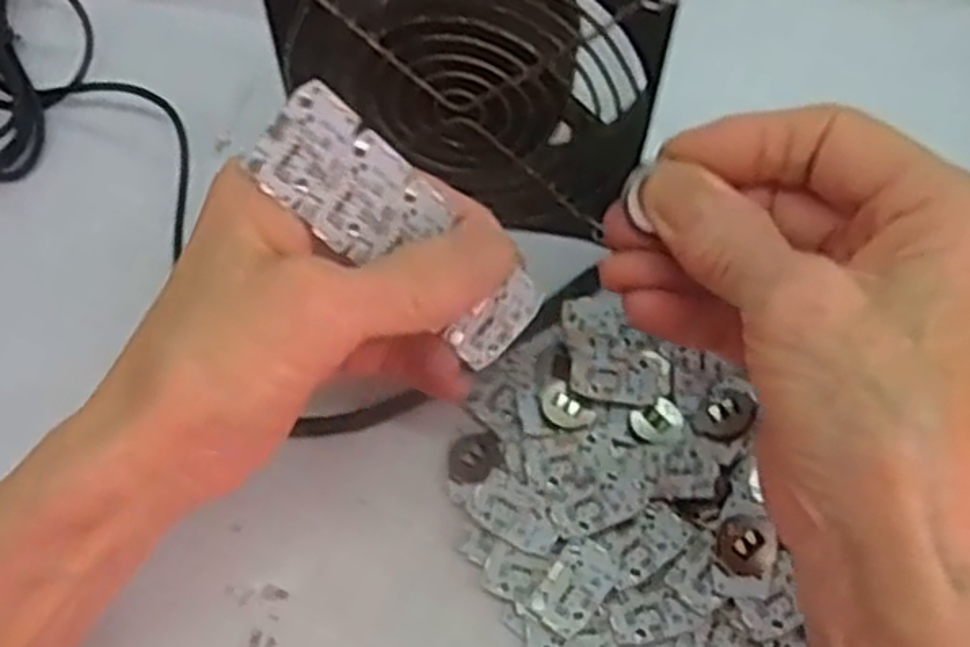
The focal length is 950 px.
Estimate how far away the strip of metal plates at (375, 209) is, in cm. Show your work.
Endpoints: (273, 120), (525, 330)
Real size ≈ 8.9 cm
Size in pixels = √((525 - 273)² + (330 - 120)²) = 328 px
Distance = focal length · real size / size in pixels = 950 · 8.9 / 328 = 25.8 cm
